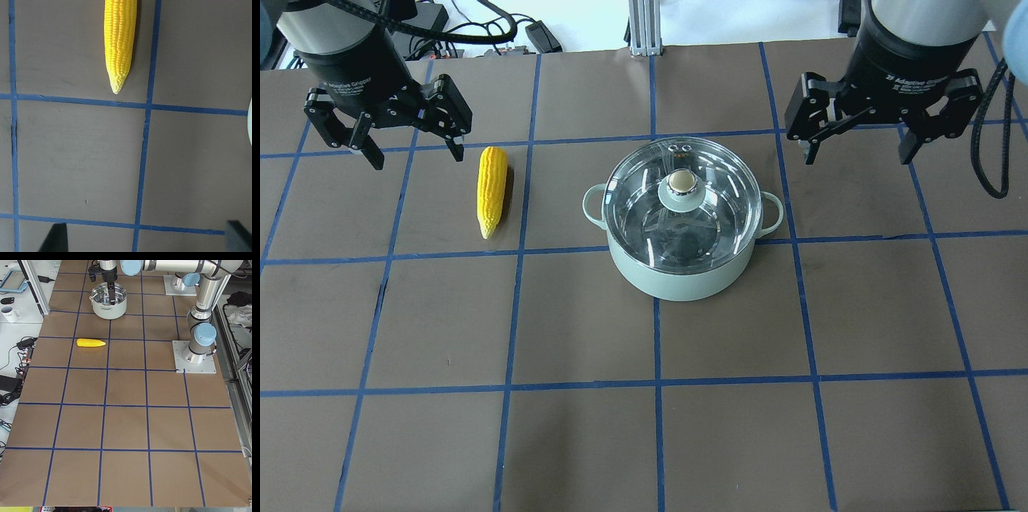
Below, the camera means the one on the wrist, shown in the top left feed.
(1) How far ahead of the fingertips, along the approach axis, is the corn at 120,39?
Solution: To be level with the corn at 120,39, the gripper must still advance 24.5 cm.
(2) I'm aiming for the corn at 120,39: left or right from here?
Solution: In the photo, the corn at 120,39 is found to the left of the gripper.
(3) Is it an upward or downward move in the gripper's image to point at the corn at 120,39?
Solution: For the jaws to point directly at the corn at 120,39, the camera frame direction is up.
